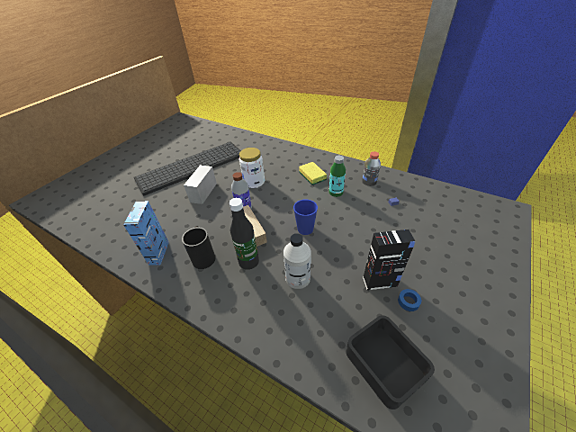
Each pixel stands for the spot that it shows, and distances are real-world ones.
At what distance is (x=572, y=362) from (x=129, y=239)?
2.026 m

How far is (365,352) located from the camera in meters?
0.652

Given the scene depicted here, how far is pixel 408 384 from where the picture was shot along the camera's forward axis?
603mm

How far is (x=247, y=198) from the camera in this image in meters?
0.966

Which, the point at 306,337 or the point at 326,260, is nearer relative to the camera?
the point at 306,337

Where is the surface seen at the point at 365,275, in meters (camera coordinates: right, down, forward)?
(0.204, 0.157, 0.764)

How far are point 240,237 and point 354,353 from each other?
36.9cm

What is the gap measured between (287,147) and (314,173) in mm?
263

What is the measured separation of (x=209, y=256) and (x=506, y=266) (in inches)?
32.37

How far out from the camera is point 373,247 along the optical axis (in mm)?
676

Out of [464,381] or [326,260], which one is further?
[326,260]

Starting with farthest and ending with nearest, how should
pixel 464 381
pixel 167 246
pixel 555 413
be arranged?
pixel 555 413, pixel 167 246, pixel 464 381

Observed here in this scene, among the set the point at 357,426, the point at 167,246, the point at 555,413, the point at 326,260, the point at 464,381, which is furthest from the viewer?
the point at 555,413

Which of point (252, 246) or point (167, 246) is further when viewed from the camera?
point (167, 246)

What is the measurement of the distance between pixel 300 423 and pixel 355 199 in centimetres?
100.8

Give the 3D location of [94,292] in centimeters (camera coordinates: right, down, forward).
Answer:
(-101.1, 39.8, 152.6)

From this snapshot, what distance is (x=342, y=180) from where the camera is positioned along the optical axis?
994 mm

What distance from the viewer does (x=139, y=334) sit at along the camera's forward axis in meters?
1.586

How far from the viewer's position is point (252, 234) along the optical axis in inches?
29.72

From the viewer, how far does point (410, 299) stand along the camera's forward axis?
74.3cm

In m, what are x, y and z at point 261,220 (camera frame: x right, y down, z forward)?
(-0.089, 0.014, 0.972)

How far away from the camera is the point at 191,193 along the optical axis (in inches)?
40.09

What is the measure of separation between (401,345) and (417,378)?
6.7 centimetres
